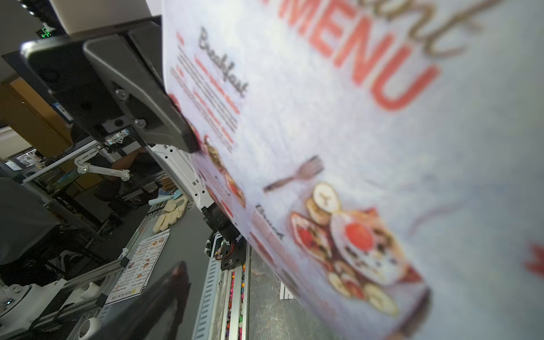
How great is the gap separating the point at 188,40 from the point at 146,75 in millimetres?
52

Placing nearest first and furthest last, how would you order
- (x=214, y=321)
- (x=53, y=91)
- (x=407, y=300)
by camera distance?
(x=407, y=300), (x=53, y=91), (x=214, y=321)

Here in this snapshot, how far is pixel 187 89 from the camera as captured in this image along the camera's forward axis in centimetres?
7.7

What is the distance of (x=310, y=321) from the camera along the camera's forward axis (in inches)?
13.47

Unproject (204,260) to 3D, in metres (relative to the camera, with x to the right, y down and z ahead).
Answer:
(-0.205, 0.263, 0.565)

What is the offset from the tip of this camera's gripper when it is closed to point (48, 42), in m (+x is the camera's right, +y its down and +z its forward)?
(-0.119, -0.111, 0.005)

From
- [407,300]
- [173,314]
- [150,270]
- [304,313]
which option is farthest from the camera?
[150,270]

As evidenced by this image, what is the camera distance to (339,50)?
0.125 feet

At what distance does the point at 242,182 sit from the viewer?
78mm

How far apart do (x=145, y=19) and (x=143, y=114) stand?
0.062m

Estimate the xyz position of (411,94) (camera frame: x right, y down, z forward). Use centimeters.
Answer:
(2.6, -1.2, 3.5)

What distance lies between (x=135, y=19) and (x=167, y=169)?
365 millimetres

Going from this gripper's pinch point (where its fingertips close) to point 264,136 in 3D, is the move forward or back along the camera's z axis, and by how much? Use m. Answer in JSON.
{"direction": "back", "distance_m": 0.038}

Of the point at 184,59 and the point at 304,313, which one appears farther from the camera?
the point at 304,313

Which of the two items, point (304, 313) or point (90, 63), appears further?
point (304, 313)

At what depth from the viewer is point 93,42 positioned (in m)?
0.101

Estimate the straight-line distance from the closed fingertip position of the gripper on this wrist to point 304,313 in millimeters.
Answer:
338

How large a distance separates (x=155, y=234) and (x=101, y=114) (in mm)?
818

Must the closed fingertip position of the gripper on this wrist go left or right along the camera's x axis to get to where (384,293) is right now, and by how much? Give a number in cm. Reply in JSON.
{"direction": "right", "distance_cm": 3.1}

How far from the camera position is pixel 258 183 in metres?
0.070

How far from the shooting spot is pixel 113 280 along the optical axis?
27.07 inches

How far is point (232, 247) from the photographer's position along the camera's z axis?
0.537 meters

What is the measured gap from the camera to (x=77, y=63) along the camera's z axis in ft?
0.345

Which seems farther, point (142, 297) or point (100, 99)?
point (100, 99)

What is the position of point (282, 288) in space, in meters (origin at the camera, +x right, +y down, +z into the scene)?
(0.018, 0.246, 0.406)

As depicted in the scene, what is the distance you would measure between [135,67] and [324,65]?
0.350 feet
